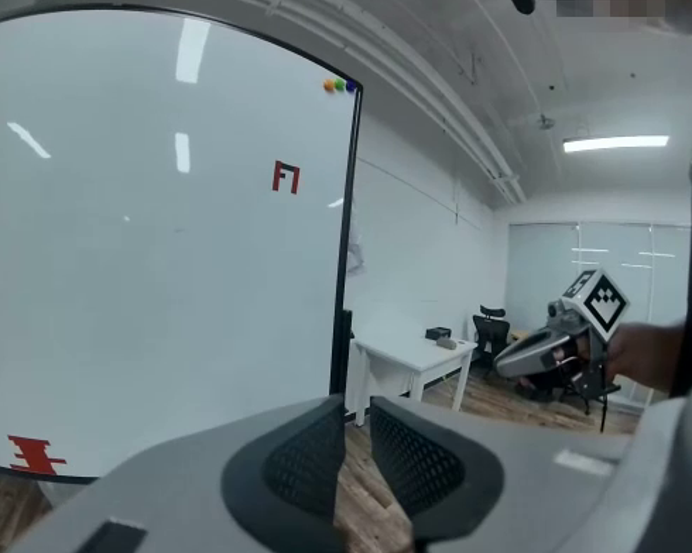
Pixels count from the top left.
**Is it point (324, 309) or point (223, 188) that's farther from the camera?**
Point (324, 309).

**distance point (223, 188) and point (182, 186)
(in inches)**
Approximately 2.5 inches.

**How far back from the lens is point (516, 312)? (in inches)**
Approximately 106.7 inches.

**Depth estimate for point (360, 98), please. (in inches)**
Approximately 18.2 inches.

